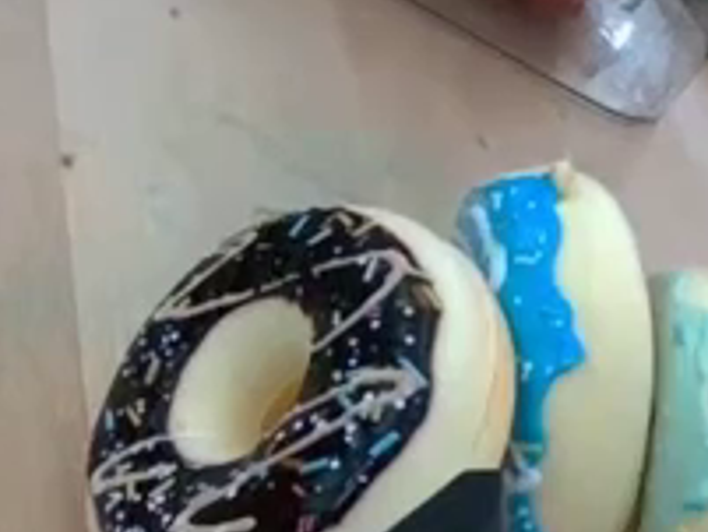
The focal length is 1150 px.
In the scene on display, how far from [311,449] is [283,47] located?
21.5cm

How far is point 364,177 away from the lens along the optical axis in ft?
1.10

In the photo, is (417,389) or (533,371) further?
(533,371)

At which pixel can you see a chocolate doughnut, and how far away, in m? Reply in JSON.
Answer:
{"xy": [269, 428], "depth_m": 0.195}

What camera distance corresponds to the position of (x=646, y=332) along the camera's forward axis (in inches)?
8.06

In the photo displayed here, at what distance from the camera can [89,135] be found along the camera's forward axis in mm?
301

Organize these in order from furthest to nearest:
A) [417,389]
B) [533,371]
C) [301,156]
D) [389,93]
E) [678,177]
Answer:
1. [678,177]
2. [389,93]
3. [301,156]
4. [533,371]
5. [417,389]

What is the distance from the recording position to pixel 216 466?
190mm

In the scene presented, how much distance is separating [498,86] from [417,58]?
3.1cm

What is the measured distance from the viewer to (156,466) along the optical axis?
198 millimetres

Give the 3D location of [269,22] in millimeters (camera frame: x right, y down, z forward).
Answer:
(-25, -77, 376)

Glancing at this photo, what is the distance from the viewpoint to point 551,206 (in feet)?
0.70

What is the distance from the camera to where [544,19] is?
1.411 feet

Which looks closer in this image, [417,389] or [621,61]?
[417,389]

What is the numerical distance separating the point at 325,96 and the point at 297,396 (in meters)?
0.18

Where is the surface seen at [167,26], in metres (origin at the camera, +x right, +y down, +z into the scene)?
(-0.052, -0.070, 0.350)

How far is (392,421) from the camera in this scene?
0.17m

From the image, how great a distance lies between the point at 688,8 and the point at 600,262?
0.825 ft
